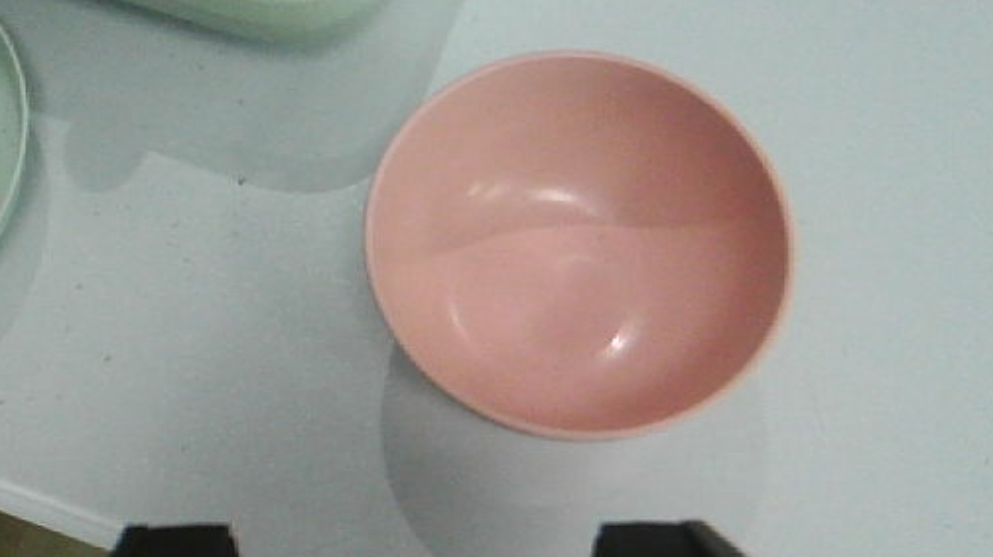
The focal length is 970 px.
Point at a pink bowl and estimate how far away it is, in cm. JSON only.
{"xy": [578, 225], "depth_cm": 36.1}
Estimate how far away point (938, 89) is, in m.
0.394
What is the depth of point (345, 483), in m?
0.341
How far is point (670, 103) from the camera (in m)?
0.340
